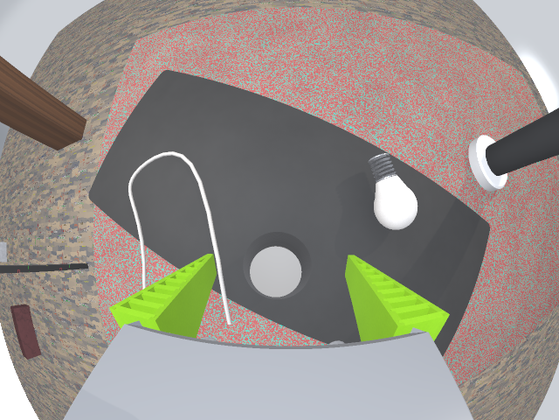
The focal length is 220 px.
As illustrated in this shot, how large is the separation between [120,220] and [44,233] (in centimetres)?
209.7

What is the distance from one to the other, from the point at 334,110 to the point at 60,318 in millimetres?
2340

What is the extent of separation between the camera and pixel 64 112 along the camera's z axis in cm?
99.5

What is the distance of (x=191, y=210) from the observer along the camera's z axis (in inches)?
9.36

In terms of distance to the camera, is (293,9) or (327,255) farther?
(293,9)

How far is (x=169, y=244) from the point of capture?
232 mm

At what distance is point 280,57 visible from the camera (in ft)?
0.890

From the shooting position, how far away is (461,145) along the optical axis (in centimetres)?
24.8

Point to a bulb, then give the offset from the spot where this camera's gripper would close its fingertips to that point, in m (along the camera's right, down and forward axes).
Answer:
(391, 195), offset (0.108, -0.045, 0.073)

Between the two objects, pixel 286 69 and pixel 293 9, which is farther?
pixel 293 9

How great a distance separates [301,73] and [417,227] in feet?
0.834

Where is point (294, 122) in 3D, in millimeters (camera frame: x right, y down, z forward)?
(18, -106, 251)

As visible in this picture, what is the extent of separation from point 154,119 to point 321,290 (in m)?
0.311

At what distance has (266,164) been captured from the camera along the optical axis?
24.4cm

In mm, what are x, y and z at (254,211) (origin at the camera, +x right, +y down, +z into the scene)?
(-27, 1, 236)

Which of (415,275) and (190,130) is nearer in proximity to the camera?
(415,275)

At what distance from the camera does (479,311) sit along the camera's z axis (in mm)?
210

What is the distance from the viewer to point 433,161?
0.244 m
